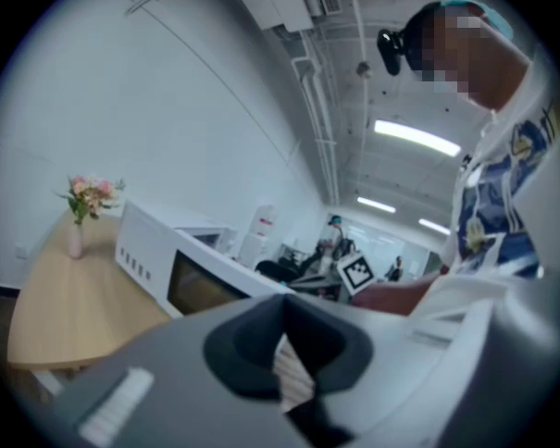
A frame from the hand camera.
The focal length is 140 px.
**Question:** For my depth test, please say which of the surface at <392, 163> and the surface at <354, 259> is the farther object.
**Answer:** The surface at <392, 163>, I'd say.

**Question:** Quick one: depth of the surface at <304, 199>?
**Answer:** That's 370cm.

**Question:** State how much farther from the camera the surface at <390, 232> is than the surface at <260, 198>.
**Answer:** Looks like 265cm.

**Question:** So how far away from us is the surface at <403, 218> in this picture?
**Answer:** Around 464cm.

**Question:** Give the depth of the surface at <331, 201> relative to the camera.
**Answer:** It's roughly 550cm from the lens.

